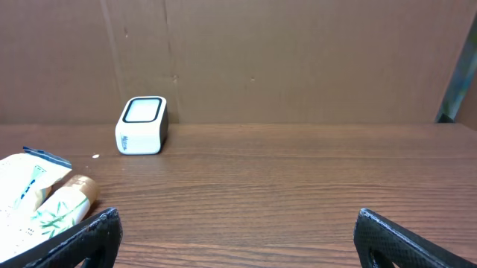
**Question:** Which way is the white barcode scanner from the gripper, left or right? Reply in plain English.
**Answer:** Horizontally, the white barcode scanner is offset from the gripper to the left.

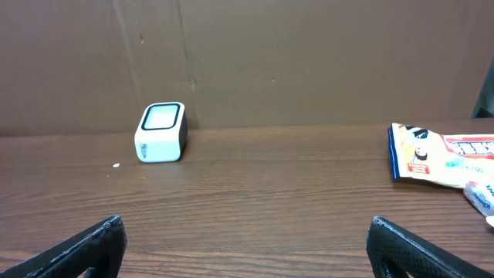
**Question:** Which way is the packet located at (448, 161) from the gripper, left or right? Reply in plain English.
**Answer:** Horizontally, the packet located at (448, 161) is offset from the gripper to the right.

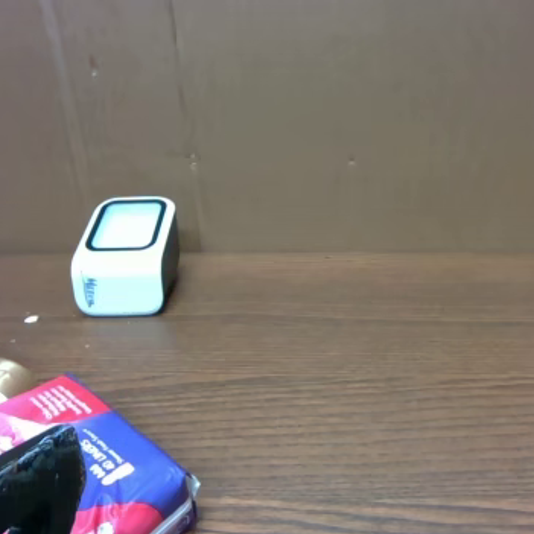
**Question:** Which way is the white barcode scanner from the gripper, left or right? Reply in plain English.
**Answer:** Horizontally, the white barcode scanner is offset from the gripper to the left.

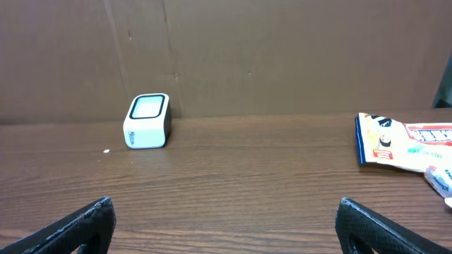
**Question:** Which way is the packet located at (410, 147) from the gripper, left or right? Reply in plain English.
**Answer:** Horizontally, the packet located at (410, 147) is offset from the gripper to the right.

